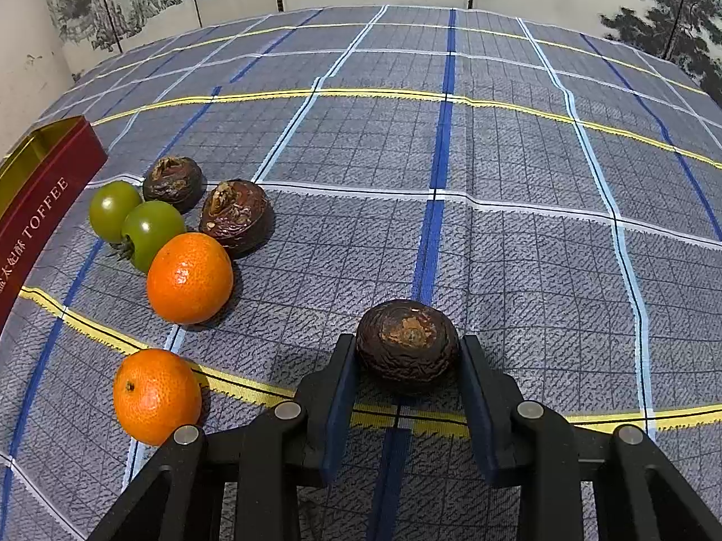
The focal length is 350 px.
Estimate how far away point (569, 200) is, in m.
0.177
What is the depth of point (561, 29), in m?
0.418
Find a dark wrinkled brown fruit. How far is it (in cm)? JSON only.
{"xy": [407, 343], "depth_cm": 10.6}
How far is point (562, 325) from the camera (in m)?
0.133
